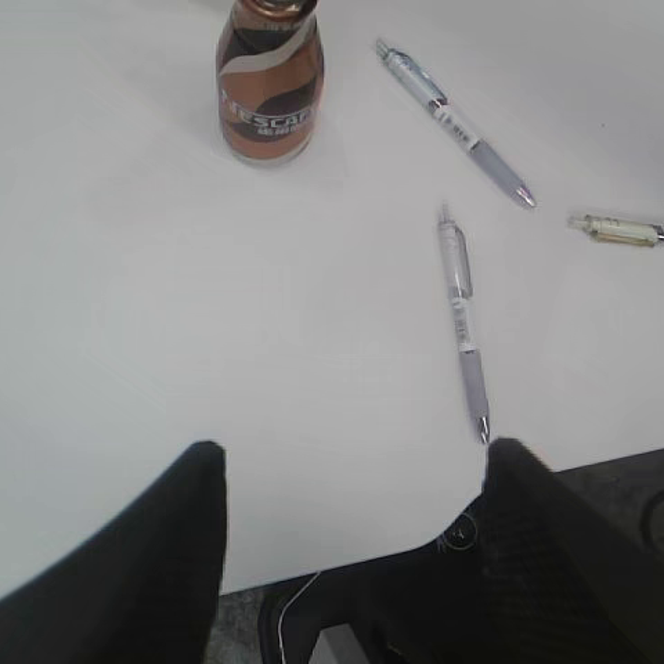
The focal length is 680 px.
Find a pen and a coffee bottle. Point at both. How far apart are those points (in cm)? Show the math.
Pen: at (400, 62), depth ≈ 44.7 cm
Coffee bottle: at (270, 58), depth ≈ 32.1 cm
Offset in the image plane ≈ 8.4 cm
Depth offset = 44.7 − 32.1 = 12.6 cm
Total distance = √(offset in the image plane² + depth offset²) = √(8.4² + 12.6²) = 15.1 cm
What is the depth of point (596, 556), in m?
0.081
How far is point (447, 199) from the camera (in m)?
0.437
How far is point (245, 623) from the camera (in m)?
1.112
